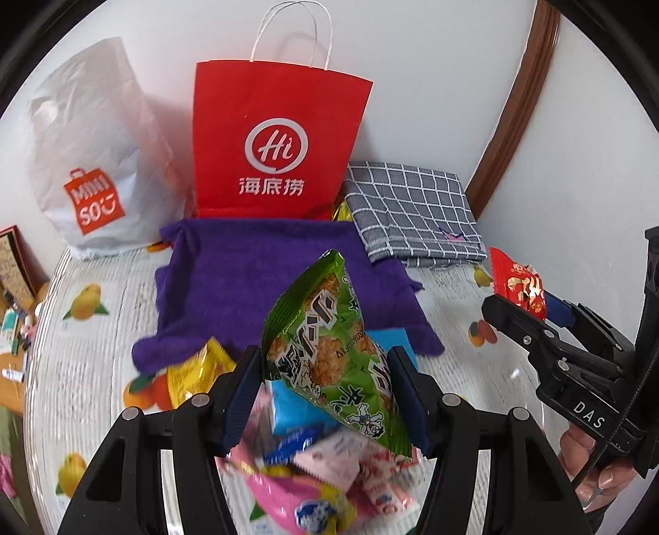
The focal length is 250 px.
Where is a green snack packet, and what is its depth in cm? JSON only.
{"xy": [316, 344], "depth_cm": 9.3}
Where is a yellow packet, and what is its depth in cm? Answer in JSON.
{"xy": [190, 377], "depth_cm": 20.0}
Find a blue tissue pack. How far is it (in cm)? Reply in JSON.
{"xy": [291, 411], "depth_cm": 19.2}
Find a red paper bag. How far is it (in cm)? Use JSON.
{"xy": [275, 129], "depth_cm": 27.5}
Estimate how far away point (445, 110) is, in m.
0.42
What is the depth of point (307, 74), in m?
0.23
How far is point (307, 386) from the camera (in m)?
0.09
